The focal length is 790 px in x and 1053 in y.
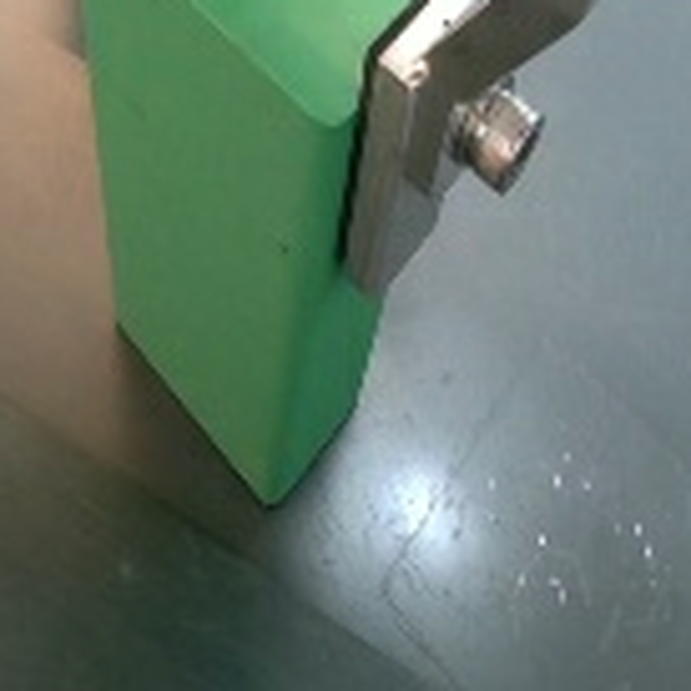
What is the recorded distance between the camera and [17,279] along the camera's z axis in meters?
0.20

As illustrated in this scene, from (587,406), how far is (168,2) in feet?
0.47

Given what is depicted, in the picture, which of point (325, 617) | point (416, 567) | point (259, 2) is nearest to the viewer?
point (259, 2)

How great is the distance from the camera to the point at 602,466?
0.21m

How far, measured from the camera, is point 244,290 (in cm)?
14.6

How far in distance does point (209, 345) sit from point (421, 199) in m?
0.06

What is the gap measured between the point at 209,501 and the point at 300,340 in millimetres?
56

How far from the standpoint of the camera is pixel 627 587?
0.663 ft

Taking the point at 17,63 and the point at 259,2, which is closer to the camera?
the point at 259,2

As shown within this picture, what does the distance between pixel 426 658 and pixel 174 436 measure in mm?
70

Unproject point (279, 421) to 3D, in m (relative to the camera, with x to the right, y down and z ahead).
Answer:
(-0.014, 0.012, 0.166)

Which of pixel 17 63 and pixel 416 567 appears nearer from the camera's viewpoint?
pixel 416 567

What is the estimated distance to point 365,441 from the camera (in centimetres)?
20.4

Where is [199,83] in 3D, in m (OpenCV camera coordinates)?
(-0.023, -0.032, 0.123)

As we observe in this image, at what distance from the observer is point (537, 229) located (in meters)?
0.24

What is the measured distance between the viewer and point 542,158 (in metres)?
0.25

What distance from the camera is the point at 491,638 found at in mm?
191

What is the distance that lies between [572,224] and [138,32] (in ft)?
0.51

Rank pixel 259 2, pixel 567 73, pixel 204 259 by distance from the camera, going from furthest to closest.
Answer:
pixel 567 73 > pixel 204 259 > pixel 259 2

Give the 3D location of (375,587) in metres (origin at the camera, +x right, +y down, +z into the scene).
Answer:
(0.006, 0.042, 0.190)

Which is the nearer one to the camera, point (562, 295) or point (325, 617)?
point (325, 617)

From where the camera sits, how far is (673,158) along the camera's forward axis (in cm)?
26.0

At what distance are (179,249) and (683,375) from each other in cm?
14.4
